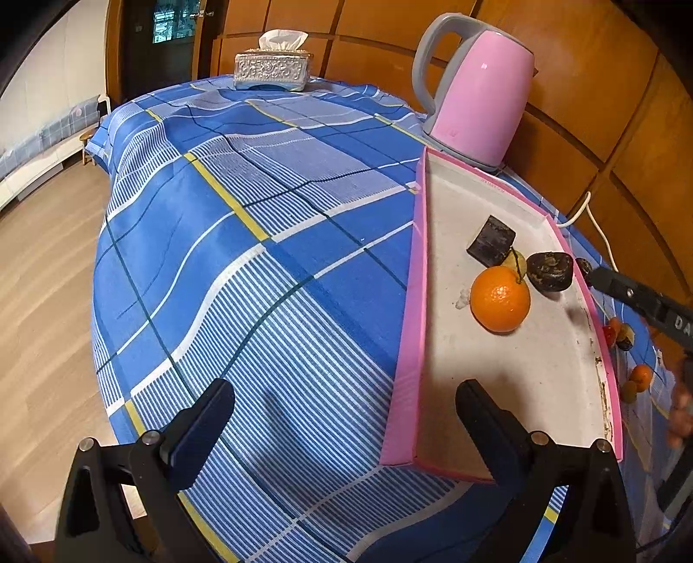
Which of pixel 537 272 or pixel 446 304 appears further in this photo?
pixel 537 272

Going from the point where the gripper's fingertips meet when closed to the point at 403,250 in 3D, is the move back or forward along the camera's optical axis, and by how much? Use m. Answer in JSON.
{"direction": "forward", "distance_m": 0.047}

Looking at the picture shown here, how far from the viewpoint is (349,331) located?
0.439 ft

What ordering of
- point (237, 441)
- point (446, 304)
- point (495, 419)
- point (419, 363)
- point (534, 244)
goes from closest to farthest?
1. point (495, 419)
2. point (419, 363)
3. point (237, 441)
4. point (446, 304)
5. point (534, 244)

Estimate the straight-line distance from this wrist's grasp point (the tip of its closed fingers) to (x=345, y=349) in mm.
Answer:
12

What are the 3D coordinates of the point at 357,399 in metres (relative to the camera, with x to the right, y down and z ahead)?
(0.006, 0.046, 0.122)

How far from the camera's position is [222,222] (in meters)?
0.16

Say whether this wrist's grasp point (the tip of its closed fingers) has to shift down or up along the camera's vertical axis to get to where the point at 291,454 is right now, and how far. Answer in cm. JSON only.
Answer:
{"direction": "down", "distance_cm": 4.7}

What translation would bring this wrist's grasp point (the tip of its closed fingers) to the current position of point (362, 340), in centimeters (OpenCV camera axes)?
(0.9, -1.6, 0.2)

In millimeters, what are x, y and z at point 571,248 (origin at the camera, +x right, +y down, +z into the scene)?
(360, -85, 304)

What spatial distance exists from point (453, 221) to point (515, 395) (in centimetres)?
15.8

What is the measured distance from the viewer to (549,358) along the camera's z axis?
0.15 metres

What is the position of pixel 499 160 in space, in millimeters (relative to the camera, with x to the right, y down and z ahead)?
(254, -232, 337)

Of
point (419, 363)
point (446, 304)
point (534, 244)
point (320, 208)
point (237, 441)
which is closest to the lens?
point (419, 363)

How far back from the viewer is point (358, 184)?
22.2 cm

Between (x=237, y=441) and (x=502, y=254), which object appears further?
(x=502, y=254)

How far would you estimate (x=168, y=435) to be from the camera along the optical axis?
61 mm

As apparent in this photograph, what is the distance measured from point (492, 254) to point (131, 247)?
0.990ft

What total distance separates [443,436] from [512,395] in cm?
5.7

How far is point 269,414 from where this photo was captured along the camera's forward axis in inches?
5.09

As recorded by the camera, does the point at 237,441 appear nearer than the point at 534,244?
Yes

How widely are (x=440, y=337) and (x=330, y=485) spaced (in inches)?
4.07

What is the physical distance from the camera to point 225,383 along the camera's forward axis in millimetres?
96

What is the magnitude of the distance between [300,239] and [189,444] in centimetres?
12.9

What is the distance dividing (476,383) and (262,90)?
0.64 m

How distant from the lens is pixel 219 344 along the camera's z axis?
14.4 cm

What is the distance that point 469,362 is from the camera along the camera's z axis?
136 mm
